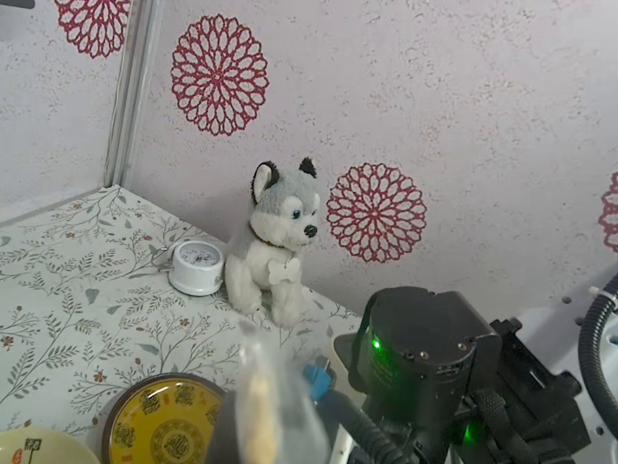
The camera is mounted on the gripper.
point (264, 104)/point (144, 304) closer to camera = point (144, 304)
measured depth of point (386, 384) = 23.5 cm
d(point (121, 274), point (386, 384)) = 49.2 cm
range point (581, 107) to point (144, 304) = 67.2 cm
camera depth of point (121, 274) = 60.0 cm
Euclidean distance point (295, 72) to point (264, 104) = 8.0 cm
